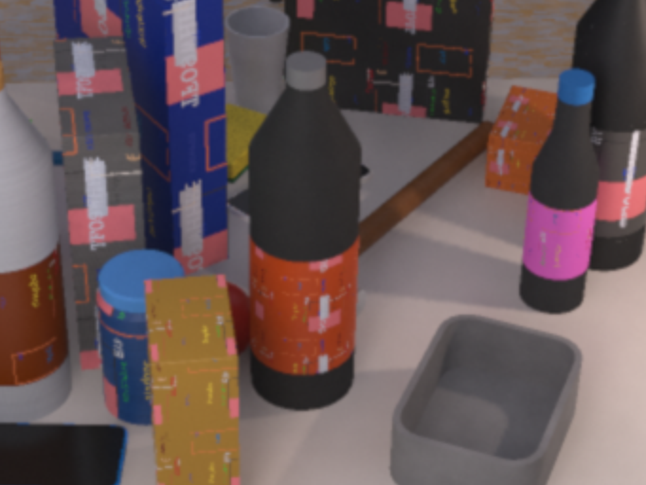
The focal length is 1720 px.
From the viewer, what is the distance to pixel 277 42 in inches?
69.46

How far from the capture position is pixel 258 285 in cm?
138.5

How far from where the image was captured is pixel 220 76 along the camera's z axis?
148.7 cm

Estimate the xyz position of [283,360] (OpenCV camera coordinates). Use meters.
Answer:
(-0.032, 0.097, 1.412)

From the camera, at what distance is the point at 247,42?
175.6cm

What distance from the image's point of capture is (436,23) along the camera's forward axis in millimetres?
1739

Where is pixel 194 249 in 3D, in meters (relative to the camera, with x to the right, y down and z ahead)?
(-0.117, 0.006, 1.575)

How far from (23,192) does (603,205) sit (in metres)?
0.542

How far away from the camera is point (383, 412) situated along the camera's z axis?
1441 millimetres

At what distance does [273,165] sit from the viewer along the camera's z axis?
4.290 ft

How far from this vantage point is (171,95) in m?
1.467

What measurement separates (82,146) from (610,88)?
461 mm

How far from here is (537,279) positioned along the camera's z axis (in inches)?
60.34

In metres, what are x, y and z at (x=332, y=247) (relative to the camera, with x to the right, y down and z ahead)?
(0.007, 0.004, 1.348)
